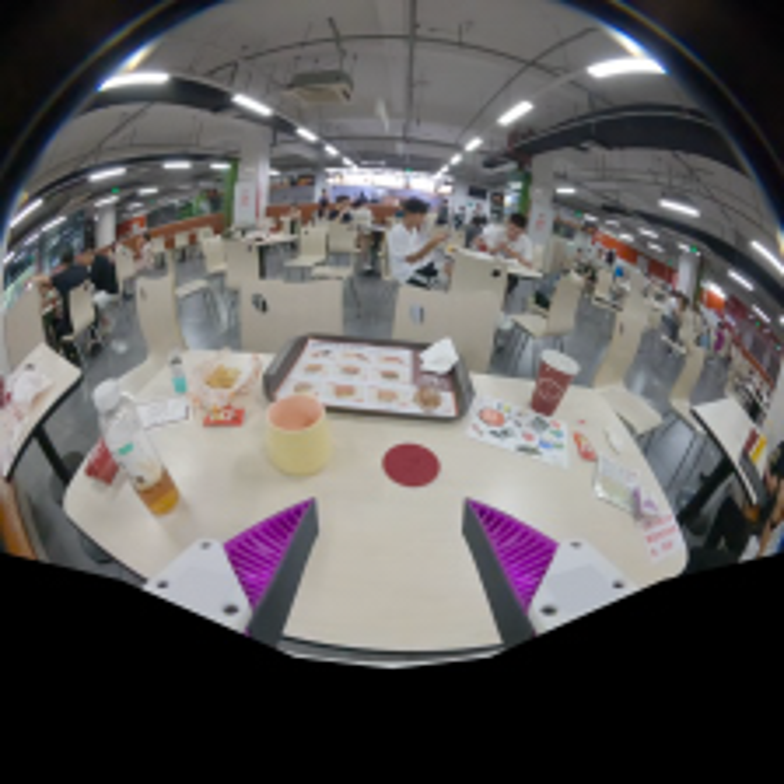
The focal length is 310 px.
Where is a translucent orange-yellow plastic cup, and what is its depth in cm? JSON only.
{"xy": [302, 435], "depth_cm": 39.3}
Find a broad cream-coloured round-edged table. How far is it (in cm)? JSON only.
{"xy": [369, 561], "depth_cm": 33.1}
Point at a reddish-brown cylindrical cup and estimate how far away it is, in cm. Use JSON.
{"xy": [554, 379], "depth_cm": 55.9}
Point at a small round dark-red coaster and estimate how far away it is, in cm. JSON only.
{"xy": [411, 463], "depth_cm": 47.5}
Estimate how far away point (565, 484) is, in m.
0.448
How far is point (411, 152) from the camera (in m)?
5.990
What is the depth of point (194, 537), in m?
0.310
